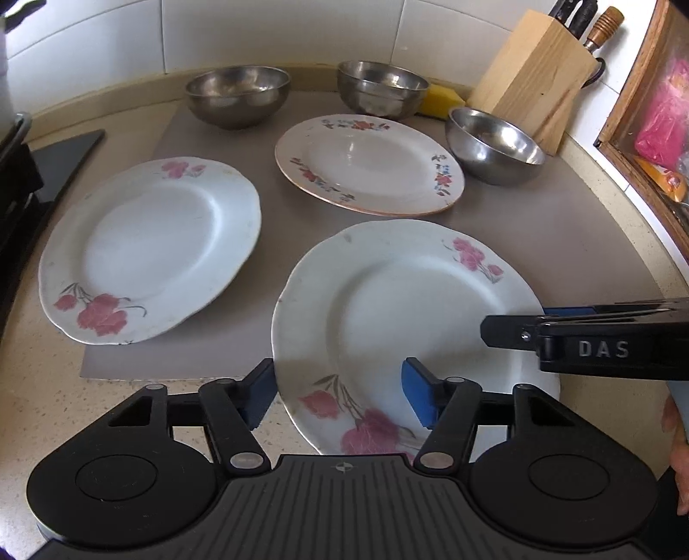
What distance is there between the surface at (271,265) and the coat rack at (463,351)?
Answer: I can't tell, because I don't see any coat rack.
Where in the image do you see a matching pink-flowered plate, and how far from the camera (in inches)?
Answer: (151,250), 7.4 in
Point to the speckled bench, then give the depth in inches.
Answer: (86,409), 5.1 in
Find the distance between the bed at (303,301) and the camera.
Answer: I can't answer that: there isn't a bed in the photo.
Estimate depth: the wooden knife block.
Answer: 12.0 in
